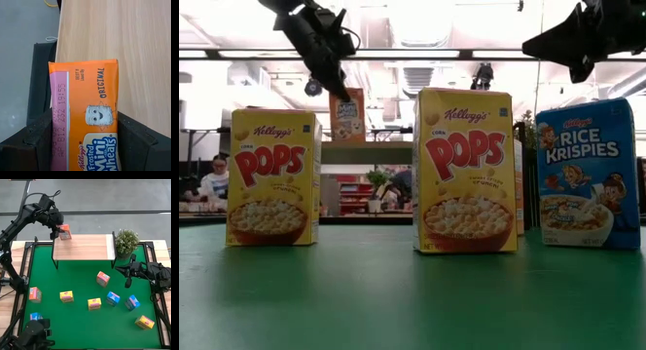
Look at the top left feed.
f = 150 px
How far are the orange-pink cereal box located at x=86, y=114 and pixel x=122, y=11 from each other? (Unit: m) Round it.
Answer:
My estimate is 0.25 m.
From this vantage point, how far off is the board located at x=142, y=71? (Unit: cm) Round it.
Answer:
Around 24 cm.
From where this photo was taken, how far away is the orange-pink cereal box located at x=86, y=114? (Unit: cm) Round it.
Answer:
The camera is 8 cm from the orange-pink cereal box located at x=86, y=114.
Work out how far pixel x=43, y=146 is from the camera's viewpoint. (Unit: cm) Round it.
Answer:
Roughly 6 cm from the viewpoint.
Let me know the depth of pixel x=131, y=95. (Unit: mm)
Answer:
Roughly 230 mm from the viewpoint.
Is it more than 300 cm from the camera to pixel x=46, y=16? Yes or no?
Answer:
No
